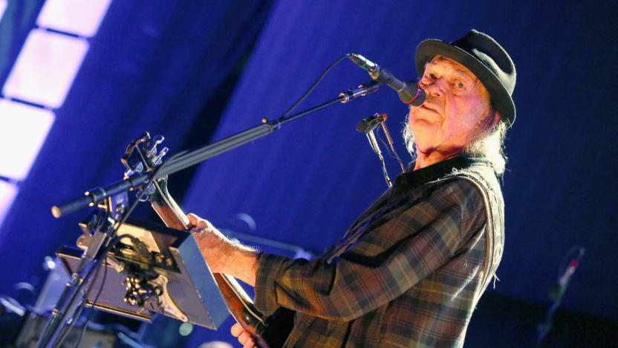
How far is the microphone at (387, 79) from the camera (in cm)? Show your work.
Edges: (353, 53), (421, 105)
Physical size across the view ≈ 15.9 cm
Apparent size = √((421 - 353)² + (105 - 53)²) = 86 px
Focal length ≈ 2790 px
Distance = focal length · physical size / apparent size = 2790 · 15.9 / 86 = 515.8 cm
